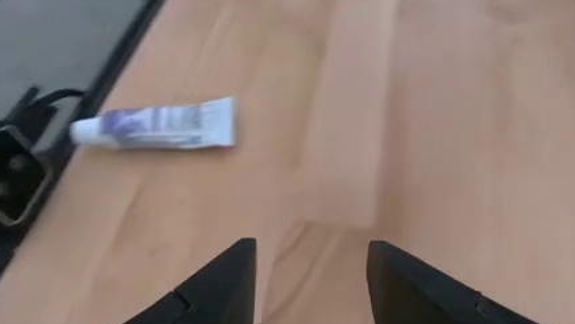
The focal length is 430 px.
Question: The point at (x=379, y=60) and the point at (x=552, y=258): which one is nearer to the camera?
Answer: point at (x=552, y=258)

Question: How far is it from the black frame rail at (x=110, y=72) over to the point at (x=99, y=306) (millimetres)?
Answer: 187

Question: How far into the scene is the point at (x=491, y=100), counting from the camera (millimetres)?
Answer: 263

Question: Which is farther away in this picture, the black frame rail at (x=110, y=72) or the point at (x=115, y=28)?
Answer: point at (x=115, y=28)

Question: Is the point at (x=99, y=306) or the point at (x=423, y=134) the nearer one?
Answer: point at (x=99, y=306)

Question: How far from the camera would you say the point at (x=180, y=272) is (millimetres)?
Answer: 218

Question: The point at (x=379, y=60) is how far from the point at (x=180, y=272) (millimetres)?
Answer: 189

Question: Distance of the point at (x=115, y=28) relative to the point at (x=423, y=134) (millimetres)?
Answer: 284

